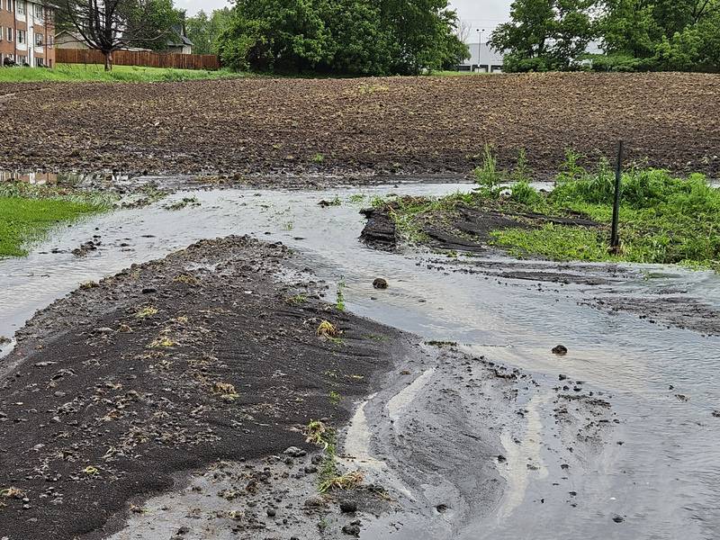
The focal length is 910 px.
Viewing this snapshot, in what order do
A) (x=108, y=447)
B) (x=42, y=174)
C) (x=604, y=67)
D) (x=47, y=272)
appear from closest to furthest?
(x=108, y=447) → (x=47, y=272) → (x=42, y=174) → (x=604, y=67)

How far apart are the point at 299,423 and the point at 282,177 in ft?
46.8

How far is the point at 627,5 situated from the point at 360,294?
54684mm

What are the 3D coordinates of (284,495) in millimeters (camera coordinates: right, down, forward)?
(-454, 1361, 5508)

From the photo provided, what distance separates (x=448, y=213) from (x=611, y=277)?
4.05m

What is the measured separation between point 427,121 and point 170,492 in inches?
973

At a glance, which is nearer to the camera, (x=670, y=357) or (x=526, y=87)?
(x=670, y=357)

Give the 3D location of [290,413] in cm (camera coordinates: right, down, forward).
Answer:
(-51, 104, 661)

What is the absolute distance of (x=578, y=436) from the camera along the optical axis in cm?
671

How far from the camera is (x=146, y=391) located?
662 centimetres

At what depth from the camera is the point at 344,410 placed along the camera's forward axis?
22.6ft

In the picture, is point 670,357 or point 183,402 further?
point 670,357

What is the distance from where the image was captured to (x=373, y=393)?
7379 millimetres

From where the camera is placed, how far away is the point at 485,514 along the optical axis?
220 inches

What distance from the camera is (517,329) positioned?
9.42 m

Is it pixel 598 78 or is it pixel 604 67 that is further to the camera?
pixel 604 67

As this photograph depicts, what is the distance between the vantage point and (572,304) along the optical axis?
33.9ft

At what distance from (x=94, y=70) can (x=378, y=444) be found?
173 feet

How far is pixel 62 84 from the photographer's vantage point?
42.7 metres

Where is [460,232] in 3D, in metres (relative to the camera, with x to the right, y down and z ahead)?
(1.54, -0.57, 13.98)

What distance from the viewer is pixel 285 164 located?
22031mm

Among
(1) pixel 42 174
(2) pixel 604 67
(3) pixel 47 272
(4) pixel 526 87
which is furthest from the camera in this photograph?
(2) pixel 604 67

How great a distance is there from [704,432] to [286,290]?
16.0 ft
